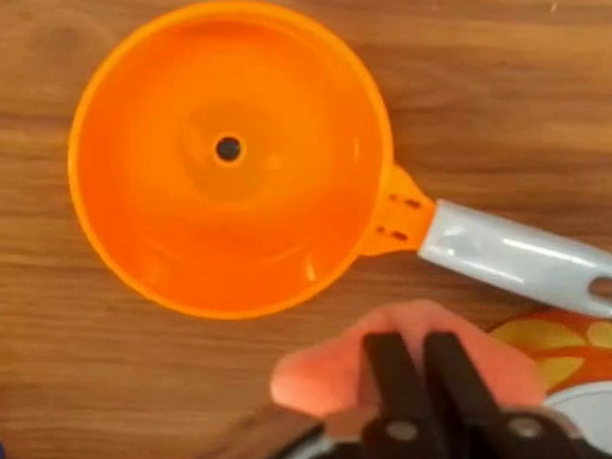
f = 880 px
<question>Depth estimate for the pan near (230, 228), please.</question>
<answer>~26.8 centimeters</answer>
<question>From the camera, how far is the surface at (197, 60)?</question>
<answer>~24.8 centimeters</answer>
<question>What's the camera depth reading for the surface at (312, 117)?</question>
<answer>~25.8 centimeters</answer>
<question>Give me the depth of the surface at (376, 191).</question>
<answer>~24.3 centimeters</answer>
<question>Estimate depth: the surface at (231, 343).</question>
<answer>~28.8 centimeters</answer>
<question>What is the direct line distance between the surface at (108, 99) and the pan near (230, 228)?</question>
<answer>~5.6 centimeters</answer>
<question>For this image, determine the depth of the surface at (108, 99).</question>
<answer>~23.4 centimeters</answer>
<question>Depth reading at the surface at (227, 63)?</question>
<answer>~25.1 centimeters</answer>
